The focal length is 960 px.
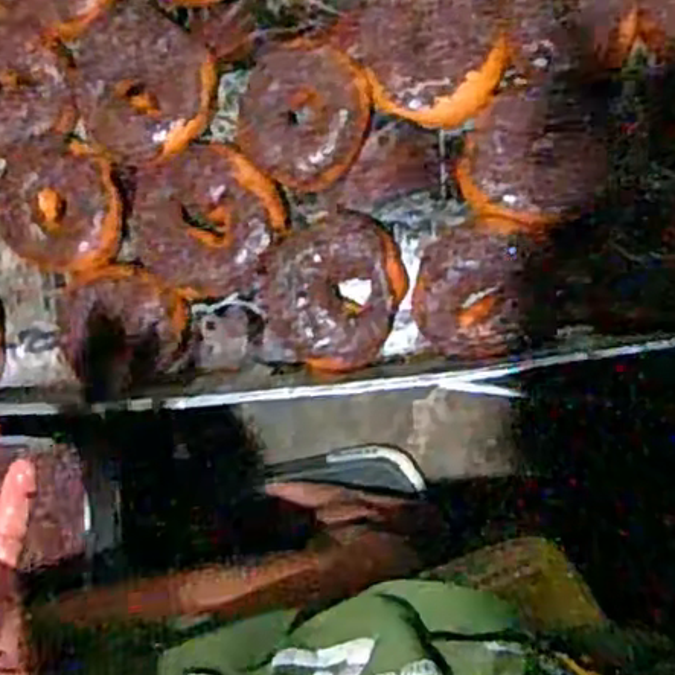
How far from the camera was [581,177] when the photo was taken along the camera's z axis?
655 millimetres

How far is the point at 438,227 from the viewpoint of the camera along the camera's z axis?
0.672m

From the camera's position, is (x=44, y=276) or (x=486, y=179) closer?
(x=486, y=179)

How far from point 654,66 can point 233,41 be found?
290mm

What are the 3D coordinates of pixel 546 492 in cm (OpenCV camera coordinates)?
(16.4, 12.2, 74.0)

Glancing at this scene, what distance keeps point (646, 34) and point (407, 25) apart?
160 mm

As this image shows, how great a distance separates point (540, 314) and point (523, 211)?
70 millimetres

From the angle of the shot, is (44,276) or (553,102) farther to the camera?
(44,276)

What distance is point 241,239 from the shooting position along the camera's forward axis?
26.34 inches

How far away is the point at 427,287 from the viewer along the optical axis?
0.655m

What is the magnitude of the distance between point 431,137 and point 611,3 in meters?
0.147

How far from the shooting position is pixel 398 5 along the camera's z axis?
662 millimetres

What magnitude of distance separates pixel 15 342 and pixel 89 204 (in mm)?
123

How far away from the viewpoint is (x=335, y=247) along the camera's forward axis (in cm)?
65.1

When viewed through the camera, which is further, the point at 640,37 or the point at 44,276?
the point at 44,276

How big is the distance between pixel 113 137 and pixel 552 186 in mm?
310

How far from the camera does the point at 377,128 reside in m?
0.671

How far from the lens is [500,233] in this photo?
628mm

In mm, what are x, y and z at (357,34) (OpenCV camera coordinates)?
(14, -204, 663)

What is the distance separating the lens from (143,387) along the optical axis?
69.9 cm

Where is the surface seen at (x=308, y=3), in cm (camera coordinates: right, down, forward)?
(-1.9, -23.0, 68.3)
